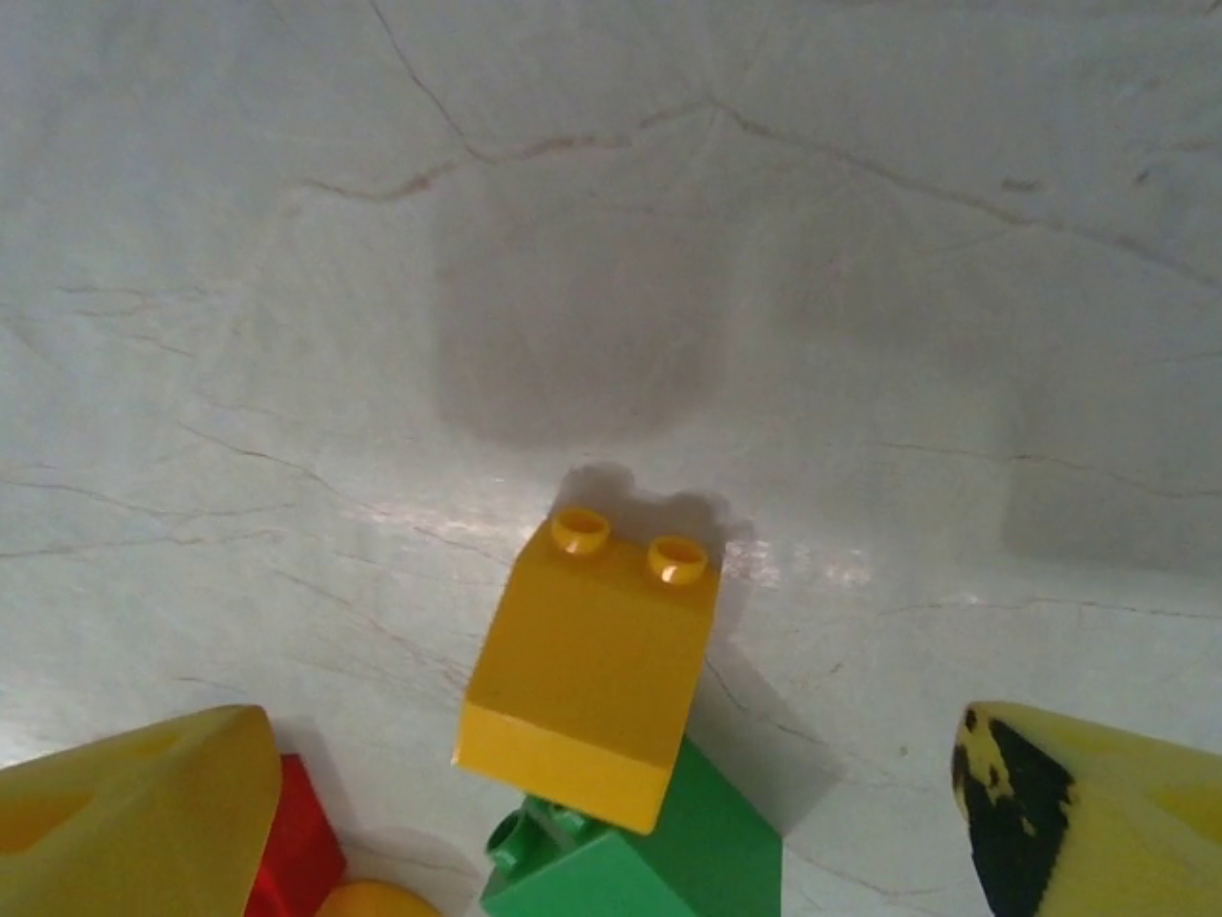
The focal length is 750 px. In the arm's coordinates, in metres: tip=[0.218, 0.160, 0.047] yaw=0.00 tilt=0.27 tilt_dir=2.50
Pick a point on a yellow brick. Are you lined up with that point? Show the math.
Yellow brick: pixel (590, 650)
Where the gripper would land: (638, 668)
Error right in the image ≈ -0.008 m
Error up in the image ≈ 0.001 m
Image right, in the arm's axes = (cos(yaw), sin(yaw)) = (cos(0.00), sin(0.00)) = (1.000, 0.000)
Image up, in the arm's axes = (-sin(yaw), cos(yaw)) = (0.000, 1.000)
Move = error right × image right + error up × image up = -0.008 × (1.000, 0.000) + 0.001 × (0.000, 1.000) = (-0.008, 0.001) m
New position = tip + move = (0.218, 0.160) + (-0.008, 0.001) = (0.210, 0.161) m
Length of the move = √((-0.008)² + 0.001²) = 0.008 m
Lined up (within 0.02 m)? 0.008 < 0.02, so yes
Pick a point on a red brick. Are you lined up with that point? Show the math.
Red brick: pixel (296, 856)
Where the gripper would land: (638, 668)
Error right in the image ≈ -0.077 m
Error up in the image ≈ -0.065 m
Image right, in the arm's axes = (cos(yaw), sin(yaw)) = (cos(0.00), sin(0.00)) = (1.000, 0.000)
Image up, in the arm's axes = (-sin(yaw), cos(yaw)) = (0.000, 1.000)
Move = error right × image right + error up × image up = -0.077 × (1.000, 0.000) + (-0.065) × (0.000, 1.000) = (-0.077, -0.065) m
New position = tip + move = (0.218, 0.160) + (-0.077, -0.065) = (0.141, 0.095) m
Length of the move = √((-0.077)² + (-0.065)²) = 0.101 m
Lined up (within 0.02 m)? 0.101 ≥ 0.02, so no
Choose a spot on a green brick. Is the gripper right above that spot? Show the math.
Green brick: pixel (671, 847)
Where the gripper would land: (638, 668)
Error right in the image ≈ 0.005 m
Error up in the image ≈ -0.031 m
Image right, in the arm's axes = (cos(yaw), sin(yaw)) = (cos(0.00), sin(0.00)) = (1.000, 0.000)
Image up, in the arm's axes = (-sin(yaw), cos(yaw)) = (0.000, 1.000)
Move = error right × image right + error up × image up = 0.005 × (1.000, 0.000) + (-0.031) × (0.000, 1.000) = (0.005, -0.031) m
New position = tip + move = (0.218, 0.160) + (0.005, -0.031) = (0.223, 0.129) m
Length of the move = √(0.005² + (-0.031)²) = 0.031 m
Lined up (within 0.02 m)? 0.031 ≥ 0.02, so no
